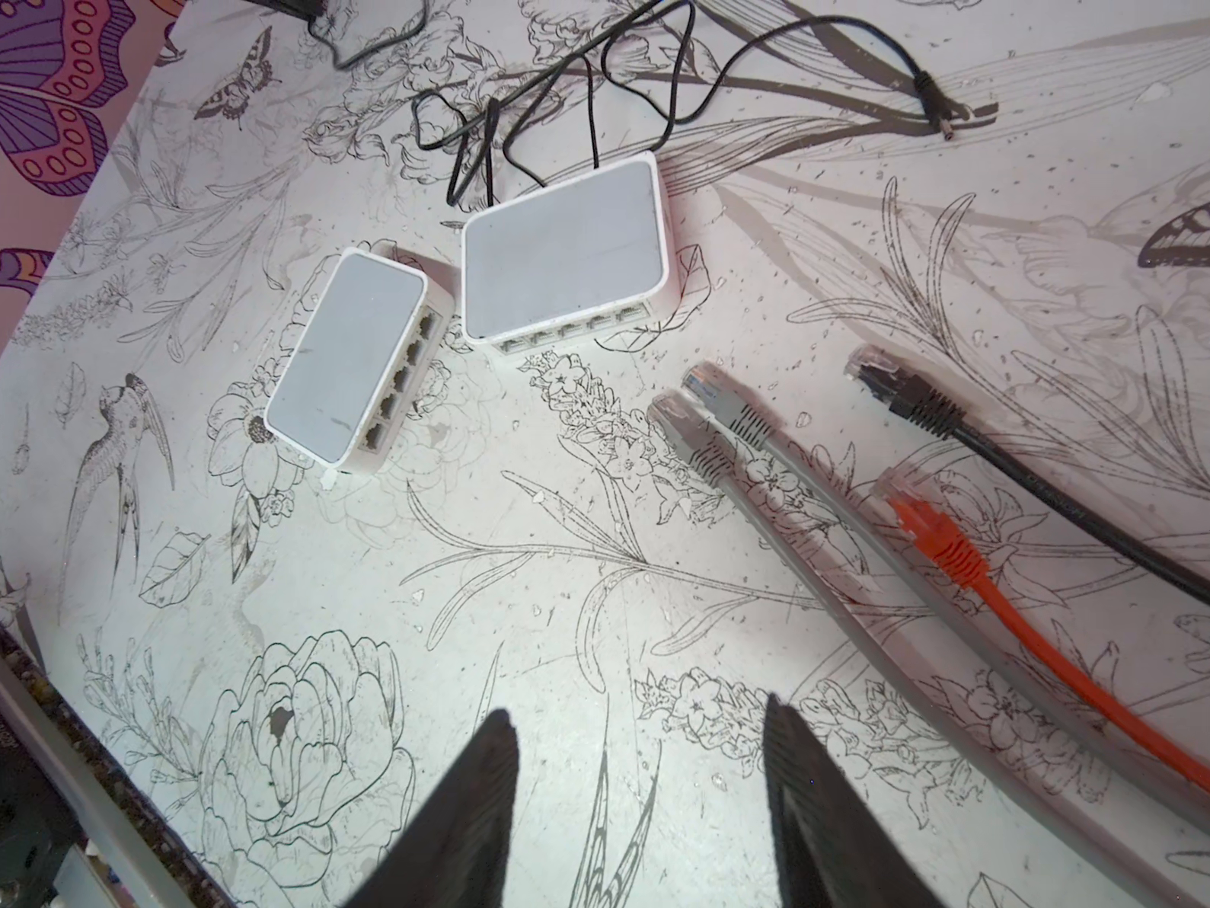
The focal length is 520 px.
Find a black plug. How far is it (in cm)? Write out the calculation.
Location: (937, 106)
Opposite edges: (914, 79), (953, 127)
Size in the image = √((953 - 914)² + (127 - 79)²) = 62 px
Physical size ≈ 2.8 cm
Depth = focal length · physical size / size in the image = 520 · 2.8 / 62 = 23.5 cm
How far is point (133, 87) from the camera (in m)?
0.50
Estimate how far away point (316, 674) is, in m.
0.26
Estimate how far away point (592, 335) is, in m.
0.24
